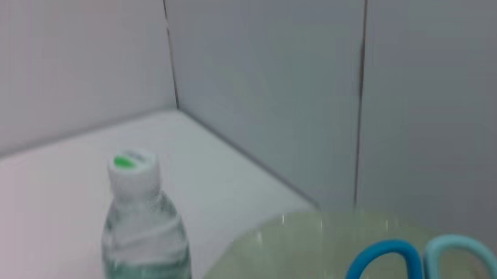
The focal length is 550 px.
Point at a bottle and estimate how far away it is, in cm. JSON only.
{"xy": [147, 272], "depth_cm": 37.8}
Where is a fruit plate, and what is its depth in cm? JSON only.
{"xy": [236, 272], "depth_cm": 46.5}
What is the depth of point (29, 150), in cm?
74.7
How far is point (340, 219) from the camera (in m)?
0.52
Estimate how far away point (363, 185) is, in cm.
55.0
